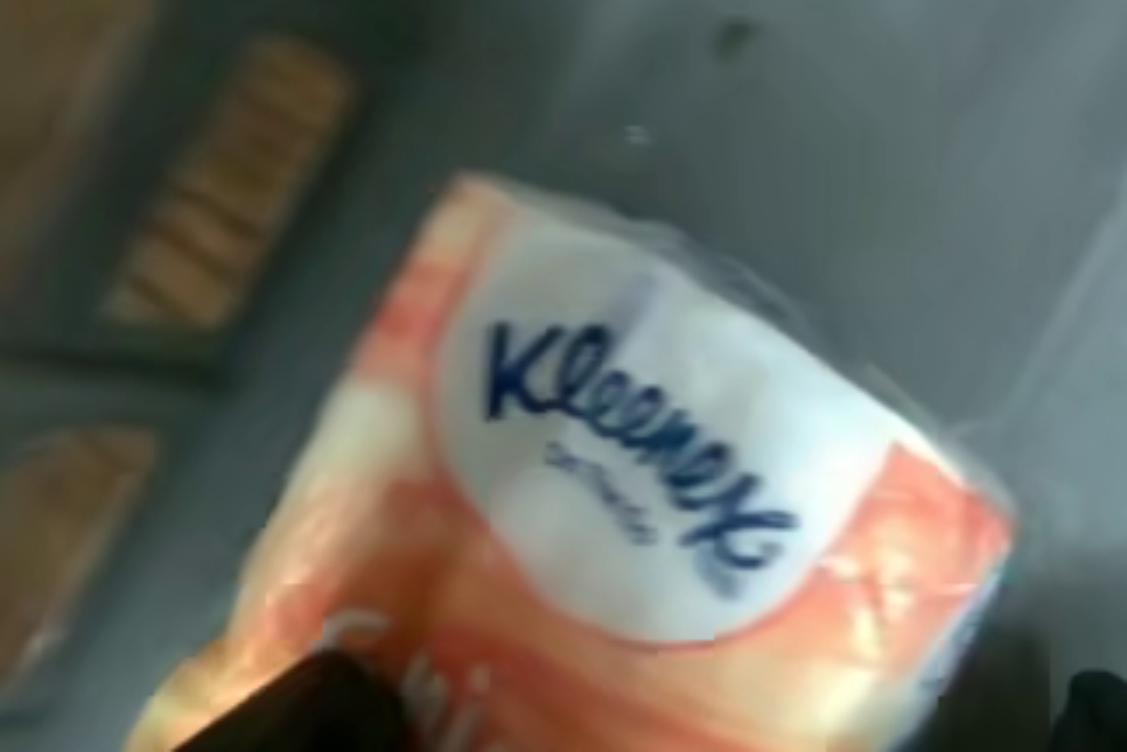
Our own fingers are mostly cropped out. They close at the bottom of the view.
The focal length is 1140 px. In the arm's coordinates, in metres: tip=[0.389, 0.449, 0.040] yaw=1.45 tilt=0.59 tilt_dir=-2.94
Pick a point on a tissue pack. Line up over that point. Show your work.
Tissue pack: pixel (642, 494)
Spot straight below the gripper: (706, 723)
Gap right in the image ≈ -0.001 m
Gap up in the image ≈ 0.019 m
Image right, in the arm's axes = (cos(yaw), sin(yaw)) = (cos(1.45), sin(1.45)) = (0.121, 0.993)
Image up, in the arm's axes = (-sin(yaw), cos(yaw)) = (-0.993, 0.121)
Move = gap right × image right + gap up × image up = -0.001 × (0.121, 0.993) + 0.019 × (-0.993, 0.121) = (-0.019, 0.001) m
New position = tip + move = (0.389, 0.449) + (-0.019, 0.001) = (0.370, 0.450) m
Distance to move = √((-0.019)² + 0.001²) = 0.019 m
Lined up before moving (within 0.02 m)? 0.019 < 0.02, so yes
